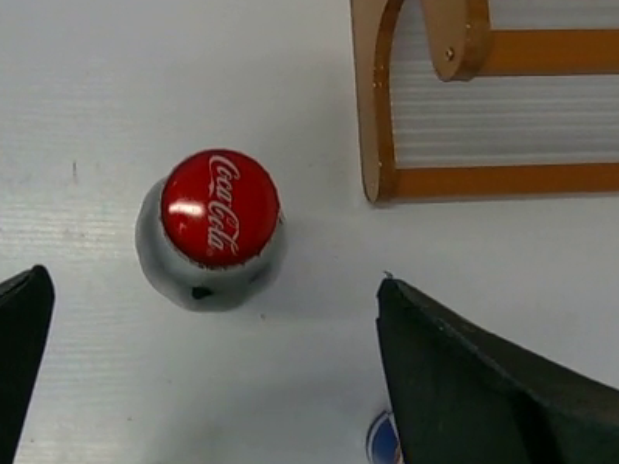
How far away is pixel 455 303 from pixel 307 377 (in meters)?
0.116

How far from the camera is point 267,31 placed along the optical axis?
1.407 feet

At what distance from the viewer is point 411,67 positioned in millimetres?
445

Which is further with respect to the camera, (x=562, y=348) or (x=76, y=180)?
(x=562, y=348)

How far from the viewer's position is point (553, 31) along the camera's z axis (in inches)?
11.54

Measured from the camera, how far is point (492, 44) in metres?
0.280

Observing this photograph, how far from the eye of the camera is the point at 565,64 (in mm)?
292

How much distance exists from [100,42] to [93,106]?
1.80 inches

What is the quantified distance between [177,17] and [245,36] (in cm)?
5.0

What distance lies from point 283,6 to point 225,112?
8.9 centimetres

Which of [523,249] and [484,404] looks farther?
[523,249]

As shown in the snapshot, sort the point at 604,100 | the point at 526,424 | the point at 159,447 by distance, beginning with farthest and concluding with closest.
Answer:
the point at 604,100 > the point at 159,447 > the point at 526,424

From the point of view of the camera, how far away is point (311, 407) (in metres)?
0.416

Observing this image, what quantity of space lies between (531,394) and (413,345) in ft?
0.135

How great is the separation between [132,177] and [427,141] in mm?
209

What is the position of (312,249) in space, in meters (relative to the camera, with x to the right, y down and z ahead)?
(0.001, 0.012, 0.424)

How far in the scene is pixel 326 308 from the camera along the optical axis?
1.387 ft

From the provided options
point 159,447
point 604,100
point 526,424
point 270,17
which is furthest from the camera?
point 604,100

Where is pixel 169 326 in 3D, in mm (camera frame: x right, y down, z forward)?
(-94, 64, 402)

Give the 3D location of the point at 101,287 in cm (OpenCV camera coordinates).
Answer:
(-13.9, 3.8, 39.5)

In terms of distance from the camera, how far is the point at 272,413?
411 mm

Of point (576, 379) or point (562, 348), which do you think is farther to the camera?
point (562, 348)

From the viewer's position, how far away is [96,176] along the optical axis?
1.311 feet
